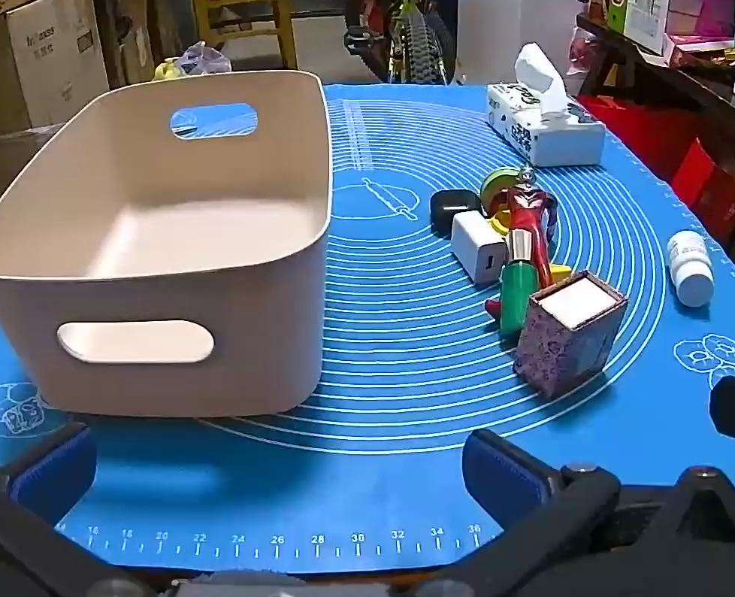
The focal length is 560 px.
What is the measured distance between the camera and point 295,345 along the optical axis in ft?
0.930

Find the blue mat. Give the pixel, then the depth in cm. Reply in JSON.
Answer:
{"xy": [358, 484], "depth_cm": 28.5}

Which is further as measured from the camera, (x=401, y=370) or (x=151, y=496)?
(x=401, y=370)

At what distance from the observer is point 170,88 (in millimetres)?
459

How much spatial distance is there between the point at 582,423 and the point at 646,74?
131.1 cm

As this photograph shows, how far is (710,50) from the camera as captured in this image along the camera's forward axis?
0.900 meters

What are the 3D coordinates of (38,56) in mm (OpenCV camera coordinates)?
(-654, -502, 922)

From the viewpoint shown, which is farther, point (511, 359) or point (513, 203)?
point (513, 203)

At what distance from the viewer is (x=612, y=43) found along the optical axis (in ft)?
3.921

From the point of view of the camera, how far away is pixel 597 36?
4.189 ft

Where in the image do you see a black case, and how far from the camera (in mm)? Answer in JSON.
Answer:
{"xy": [449, 204], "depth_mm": 468}

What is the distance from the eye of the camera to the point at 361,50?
1.382 meters

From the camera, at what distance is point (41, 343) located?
0.257 meters

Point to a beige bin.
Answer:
(162, 259)

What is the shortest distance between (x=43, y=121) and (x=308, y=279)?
102.7cm

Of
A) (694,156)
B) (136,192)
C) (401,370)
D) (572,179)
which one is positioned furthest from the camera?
(694,156)

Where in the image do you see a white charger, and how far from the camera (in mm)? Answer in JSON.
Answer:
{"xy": [478, 245], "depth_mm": 403}

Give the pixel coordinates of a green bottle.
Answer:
(517, 296)

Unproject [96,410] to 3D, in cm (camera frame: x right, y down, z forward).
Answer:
(-15.9, 6.8, 30.0)

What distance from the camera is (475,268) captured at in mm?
411

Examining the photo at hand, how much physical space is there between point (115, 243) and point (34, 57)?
773 millimetres

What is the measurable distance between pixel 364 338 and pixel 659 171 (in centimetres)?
109.1
